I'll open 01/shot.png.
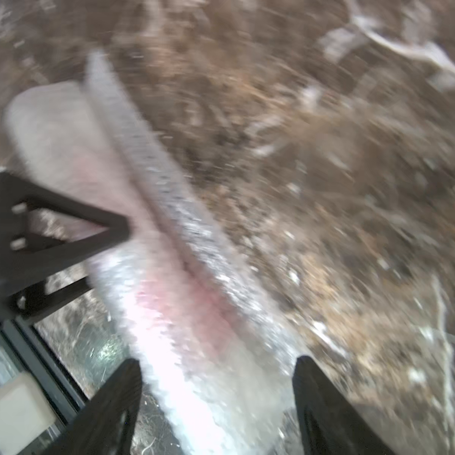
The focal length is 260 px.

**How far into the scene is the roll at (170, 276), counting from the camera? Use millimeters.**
The depth is 183 mm.

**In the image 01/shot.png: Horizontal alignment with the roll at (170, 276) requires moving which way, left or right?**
Pretty sure it's left.

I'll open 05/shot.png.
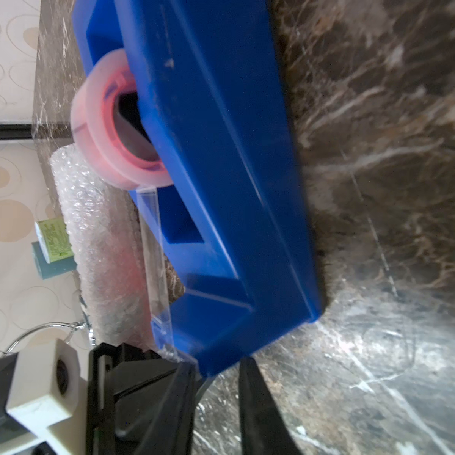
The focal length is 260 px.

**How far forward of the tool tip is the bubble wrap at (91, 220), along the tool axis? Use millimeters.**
153 mm more.

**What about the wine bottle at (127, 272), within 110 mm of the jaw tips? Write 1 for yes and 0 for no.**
0

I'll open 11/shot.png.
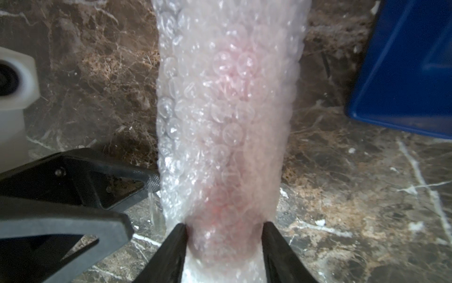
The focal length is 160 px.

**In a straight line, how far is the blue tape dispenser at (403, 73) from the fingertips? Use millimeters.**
I'd put it at 124 mm.

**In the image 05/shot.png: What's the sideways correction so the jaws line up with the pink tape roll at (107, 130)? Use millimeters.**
Close to 39 mm left.

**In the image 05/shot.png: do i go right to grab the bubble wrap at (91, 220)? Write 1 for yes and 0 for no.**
0

